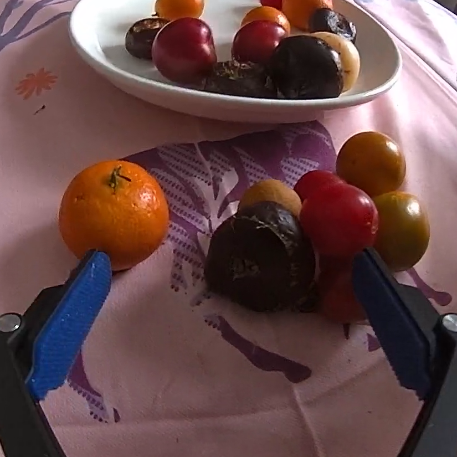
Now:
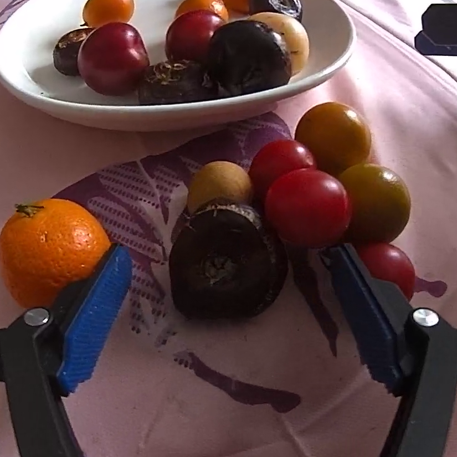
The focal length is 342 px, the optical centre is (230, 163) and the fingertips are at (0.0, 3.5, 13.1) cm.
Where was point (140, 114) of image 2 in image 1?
[206, 100]
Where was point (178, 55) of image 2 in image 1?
[244, 57]
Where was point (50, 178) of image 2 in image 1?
[110, 146]
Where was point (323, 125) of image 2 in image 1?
[363, 154]
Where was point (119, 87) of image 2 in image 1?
[188, 76]
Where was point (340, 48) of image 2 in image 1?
[386, 74]
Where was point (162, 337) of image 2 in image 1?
[197, 298]
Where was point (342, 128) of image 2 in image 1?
[380, 158]
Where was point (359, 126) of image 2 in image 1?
[395, 157]
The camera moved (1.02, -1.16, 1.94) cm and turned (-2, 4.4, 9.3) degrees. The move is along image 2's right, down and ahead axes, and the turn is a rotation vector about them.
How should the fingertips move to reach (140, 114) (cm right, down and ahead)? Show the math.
Same point in image 1: (206, 100)
Lens distortion: too large to triangulate
Depth ≈ 13.6 cm
Right of the camera = (x - centre x) × depth / focal length = (140 - 230) × 13.6 / 342 = -3.6 cm
Down from the camera = (y - centre y) × depth / focal length = (114 - 163) × 13.6 / 342 = -1.9 cm
Offset = (right, down, depth) - fingertips = (-3.6, -1.9, 13.6) - (0.0, 3.5, 13.1) = (-3.6, -5.4, 0.5) cm
Between the fingers? no
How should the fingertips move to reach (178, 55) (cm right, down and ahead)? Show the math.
Same point in image 1: (244, 57)
Lens distortion: too large to triangulate
Depth ≈ 18.2 cm
Right of the camera ≈ -2.9 cm
Down from the camera ≈ -6.0 cm
Offset = (right, down, depth) - fingertips = (-2.9, -6.0, 18.2) - (0.0, 3.5, 13.1) = (-2.9, -9.5, 5.1) cm
Between the fingers? no
